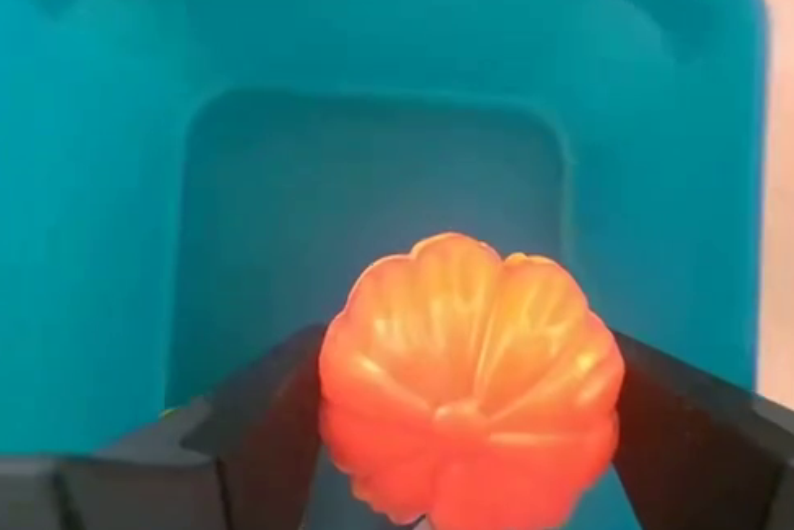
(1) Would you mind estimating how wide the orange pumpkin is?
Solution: 5.0 centimeters
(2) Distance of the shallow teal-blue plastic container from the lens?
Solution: 14.7 centimeters
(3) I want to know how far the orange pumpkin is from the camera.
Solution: 8.3 centimeters
